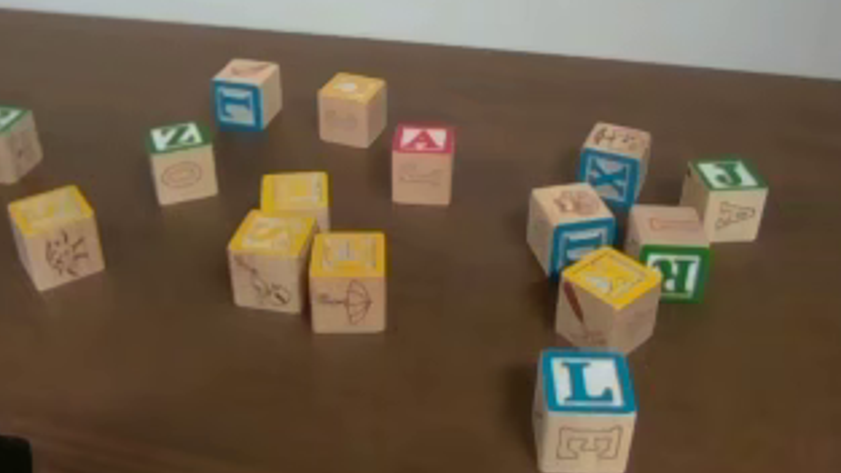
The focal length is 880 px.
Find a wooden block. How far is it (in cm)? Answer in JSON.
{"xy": [55, 227], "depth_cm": 37.6}
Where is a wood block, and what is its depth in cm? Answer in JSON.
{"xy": [347, 262], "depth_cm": 35.7}
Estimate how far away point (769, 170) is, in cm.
49.6
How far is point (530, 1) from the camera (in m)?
0.613
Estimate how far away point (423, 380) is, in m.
0.343
